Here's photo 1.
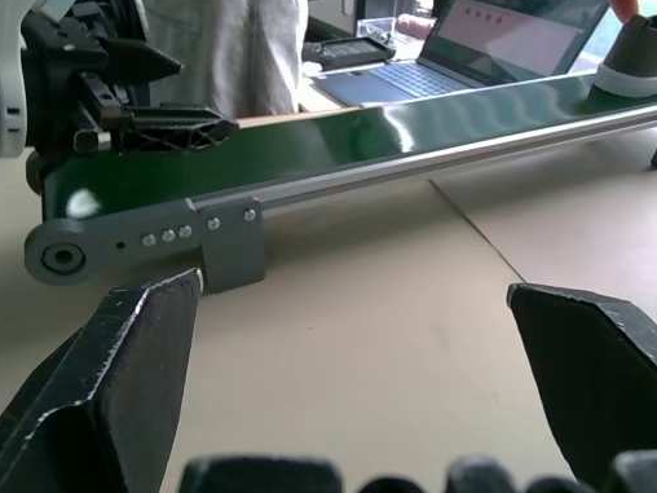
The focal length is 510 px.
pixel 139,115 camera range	0.253 metres
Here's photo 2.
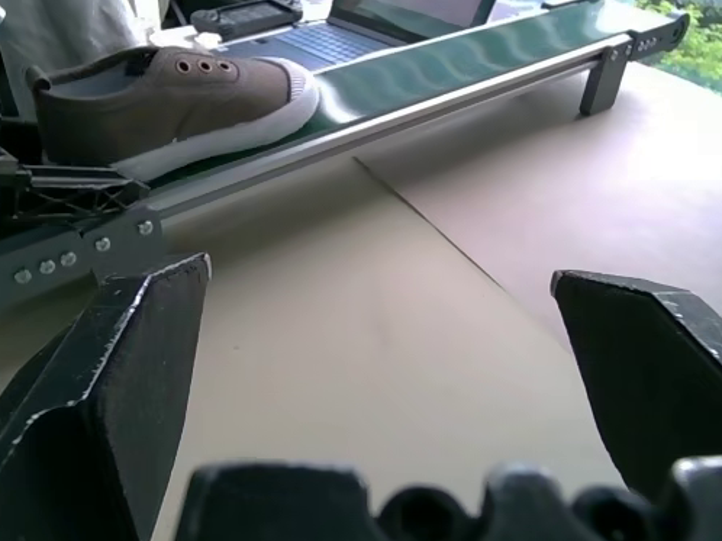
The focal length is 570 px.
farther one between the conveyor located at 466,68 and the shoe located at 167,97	The conveyor
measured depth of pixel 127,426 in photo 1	0.063 metres
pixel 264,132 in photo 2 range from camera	0.284 metres
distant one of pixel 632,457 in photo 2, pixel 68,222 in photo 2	Pixel 68,222 in photo 2
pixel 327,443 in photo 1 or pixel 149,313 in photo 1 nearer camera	Pixel 149,313 in photo 1
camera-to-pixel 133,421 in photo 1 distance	0.064 metres
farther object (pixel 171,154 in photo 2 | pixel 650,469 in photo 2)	Pixel 171,154 in photo 2
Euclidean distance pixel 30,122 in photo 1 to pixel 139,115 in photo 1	0.049 metres
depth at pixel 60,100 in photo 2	0.224 metres
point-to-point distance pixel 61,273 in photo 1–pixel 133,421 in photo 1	0.201 metres
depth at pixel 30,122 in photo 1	0.237 metres
